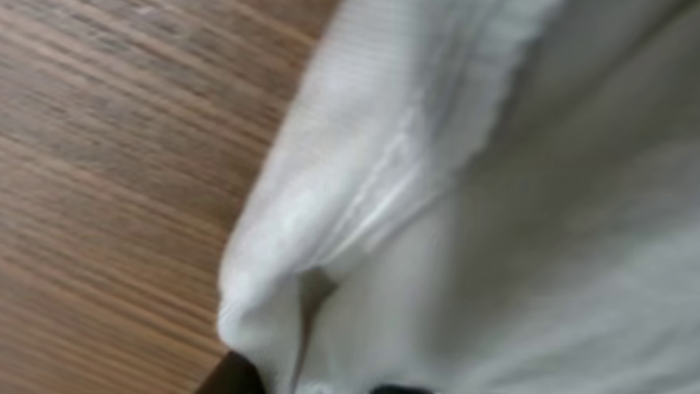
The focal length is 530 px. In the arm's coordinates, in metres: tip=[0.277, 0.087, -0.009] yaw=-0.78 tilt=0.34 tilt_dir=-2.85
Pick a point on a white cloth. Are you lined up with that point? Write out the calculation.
White cloth: at (536, 243)
Where the gripper would land: (315, 361)
Gap right in the image ≈ 0.027 m
Gap up in the image ≈ 0.039 m
Image right, in the arm's axes = (cos(yaw), sin(yaw)) = (cos(-0.78), sin(-0.78)) = (0.711, -0.703)
Image up, in the arm's axes = (-sin(yaw), cos(yaw)) = (0.703, 0.711)
Move = gap right × image right + gap up × image up = 0.027 × (0.711, -0.703) + 0.039 × (0.703, 0.711) = (0.047, 0.009) m
New position = tip + move = (0.277, 0.087) + (0.047, 0.009) = (0.324, 0.096) m
Distance to move = √(0.047² + 0.009²) = 0.048 m
Lined up (within 0.02 m)? 0.048 ≥ 0.02, so no
